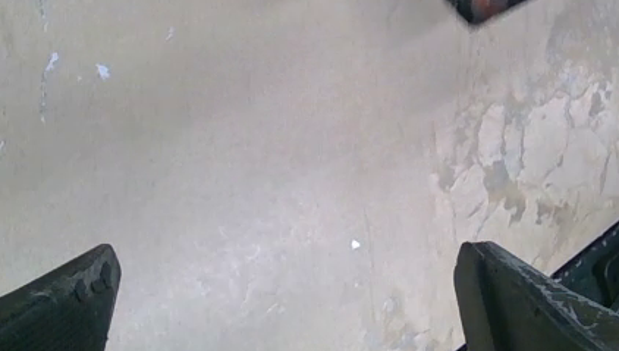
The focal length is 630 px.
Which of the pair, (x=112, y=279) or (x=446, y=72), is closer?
(x=112, y=279)

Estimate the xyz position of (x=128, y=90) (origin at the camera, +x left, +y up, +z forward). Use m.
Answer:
(0.083, 0.039, 0.292)

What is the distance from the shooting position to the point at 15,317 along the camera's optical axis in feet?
0.33

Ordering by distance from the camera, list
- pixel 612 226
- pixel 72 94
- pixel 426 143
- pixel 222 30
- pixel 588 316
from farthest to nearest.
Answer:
1. pixel 612 226
2. pixel 426 143
3. pixel 222 30
4. pixel 72 94
5. pixel 588 316

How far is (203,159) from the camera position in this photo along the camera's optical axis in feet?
1.02

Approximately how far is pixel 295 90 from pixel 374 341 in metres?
0.15

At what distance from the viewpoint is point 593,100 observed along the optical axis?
0.48 metres

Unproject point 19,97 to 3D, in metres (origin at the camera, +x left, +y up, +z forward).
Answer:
(0.122, 0.033, 0.268)

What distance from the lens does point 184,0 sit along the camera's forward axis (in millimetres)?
306

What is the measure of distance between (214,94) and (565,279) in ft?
0.97

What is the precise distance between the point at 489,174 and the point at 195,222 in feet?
0.68

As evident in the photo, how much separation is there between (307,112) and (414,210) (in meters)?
0.10

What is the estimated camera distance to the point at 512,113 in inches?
16.94

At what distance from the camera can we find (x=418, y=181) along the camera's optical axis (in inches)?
15.14

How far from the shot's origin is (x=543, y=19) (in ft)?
1.47

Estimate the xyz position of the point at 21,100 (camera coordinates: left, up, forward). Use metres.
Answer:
(0.122, 0.032, 0.269)

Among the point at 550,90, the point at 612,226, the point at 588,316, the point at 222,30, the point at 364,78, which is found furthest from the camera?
the point at 612,226

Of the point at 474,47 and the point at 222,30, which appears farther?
the point at 474,47

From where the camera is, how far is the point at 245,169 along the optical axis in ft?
1.06

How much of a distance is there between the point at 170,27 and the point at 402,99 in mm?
146

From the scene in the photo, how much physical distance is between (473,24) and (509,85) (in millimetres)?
182

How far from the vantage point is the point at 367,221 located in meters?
0.36

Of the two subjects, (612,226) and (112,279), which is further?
(612,226)
